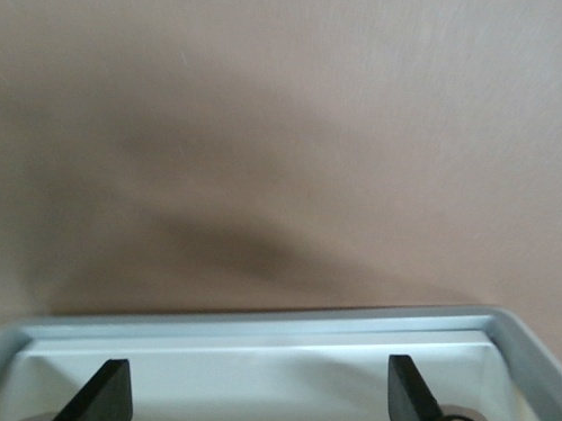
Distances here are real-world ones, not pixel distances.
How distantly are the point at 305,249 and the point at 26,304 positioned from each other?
170 millimetres

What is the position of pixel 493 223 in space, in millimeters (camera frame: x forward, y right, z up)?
(223, 110, -7)

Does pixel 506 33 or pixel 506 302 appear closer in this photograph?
pixel 506 33

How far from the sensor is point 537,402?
0.18 m

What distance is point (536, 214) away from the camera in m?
0.22

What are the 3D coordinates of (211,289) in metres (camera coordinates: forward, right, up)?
(0.249, -0.039, -0.045)

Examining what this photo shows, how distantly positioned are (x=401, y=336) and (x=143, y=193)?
0.506 feet

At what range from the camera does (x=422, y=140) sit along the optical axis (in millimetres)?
211

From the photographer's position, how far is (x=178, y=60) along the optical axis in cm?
20.7

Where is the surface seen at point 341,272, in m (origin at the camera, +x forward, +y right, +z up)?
(0.239, 0.033, -0.034)

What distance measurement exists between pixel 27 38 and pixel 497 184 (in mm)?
241

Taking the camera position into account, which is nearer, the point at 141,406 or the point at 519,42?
the point at 519,42

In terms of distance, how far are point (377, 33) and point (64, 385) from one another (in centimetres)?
24.4

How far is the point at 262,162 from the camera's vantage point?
22.1 cm

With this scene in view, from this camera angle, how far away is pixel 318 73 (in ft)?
0.67

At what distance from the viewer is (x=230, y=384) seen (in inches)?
9.26

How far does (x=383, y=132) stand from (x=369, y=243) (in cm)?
6.0

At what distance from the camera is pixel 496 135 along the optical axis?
208 mm

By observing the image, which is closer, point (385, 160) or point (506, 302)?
point (385, 160)

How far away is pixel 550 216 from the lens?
22.0 cm

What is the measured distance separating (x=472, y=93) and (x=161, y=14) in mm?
150
